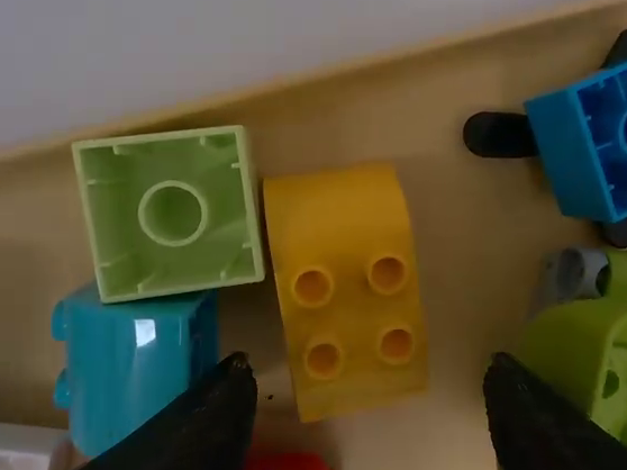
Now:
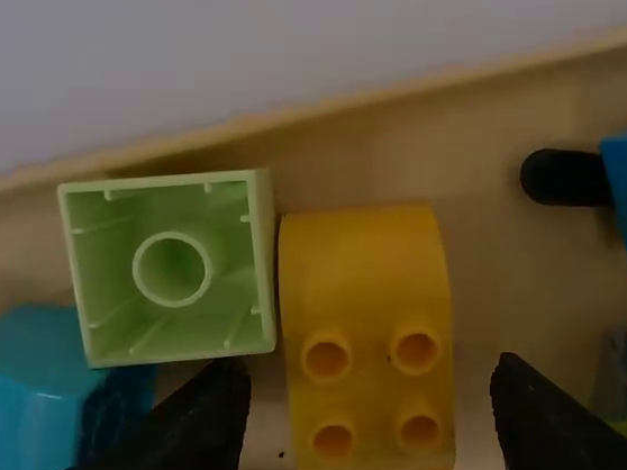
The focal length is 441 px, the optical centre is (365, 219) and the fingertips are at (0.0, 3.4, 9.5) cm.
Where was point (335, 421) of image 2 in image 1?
[324, 340]
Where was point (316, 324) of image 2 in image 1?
[301, 258]
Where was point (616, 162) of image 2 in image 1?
[536, 117]
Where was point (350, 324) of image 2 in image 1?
[330, 257]
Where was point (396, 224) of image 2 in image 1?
[363, 177]
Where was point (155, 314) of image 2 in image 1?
[159, 255]
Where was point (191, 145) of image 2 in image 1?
[185, 109]
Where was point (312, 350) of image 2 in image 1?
[299, 279]
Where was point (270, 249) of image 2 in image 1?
[256, 197]
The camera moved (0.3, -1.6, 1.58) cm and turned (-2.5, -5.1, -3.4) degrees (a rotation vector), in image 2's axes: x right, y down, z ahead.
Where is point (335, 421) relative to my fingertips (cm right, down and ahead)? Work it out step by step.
Match in image 1: (324, 340)
Lens distortion: small
Without the rotation = (324, 340) rotated by (2.5, 5.1, 3.4) degrees = (357, 318)
Parallax in y = 318 - 421 = -103 px
Pixels from centre = 318 - 219 = 99 px
Depth = (focal length * move down - pixels from centre * move ahead) / parallax = (441 * (-1.6) - 99 * 1.58) / (-103) = (-705.6 - 156.42) / (-103) = -862.02 / (-103) = 8.4 cm
Right of the camera = (x - centre x) * depth / focal length = (335 - 365) * 8.4 / 441 = -0.6 cm
Down from the camera = (y - centre y) * depth / focal length = (421 - 219) * 8.4 / 441 = 3.8 cm
Offset = (right, down, depth) - fingertips = (-0.6, 3.8, 8.4) - (0.0, 3.4, 9.5) = (-0.6, 0.4, -1.1) cm
Is that point where the fingertips would close? yes
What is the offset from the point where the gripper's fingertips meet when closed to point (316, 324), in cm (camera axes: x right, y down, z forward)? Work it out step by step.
Match in image 1: (301, 258)
Lens distortion: small
Without the rotation = (301, 258) rotated by (2.5, 5.1, 3.4) degrees = (339, 236)
Parallax in y = 236 - 324 = -88 px
Pixels from centre = 236 - 219 = 17 px
Depth = (focal length * move down - pixels from centre * move ahead) / parallax = (441 * (-1.6) - 17 * 1.58) / (-88) = (-705.6 - 26.86) / (-88) = -732.46 / (-88) = 8.3 cm
Right of the camera = (x - centre x) * depth / focal length = (316 - 365) * 8.3 / 441 = -0.9 cm
Down from the camera = (y - centre y) * depth / focal length = (324 - 219) * 8.3 / 441 = 2.0 cm
Offset = (right, down, depth) - fingertips = (-0.9, 2.0, 8.3) - (0.0, 3.4, 9.5) = (-0.9, -1.4, -1.2) cm
Is that point where the fingertips would close? no
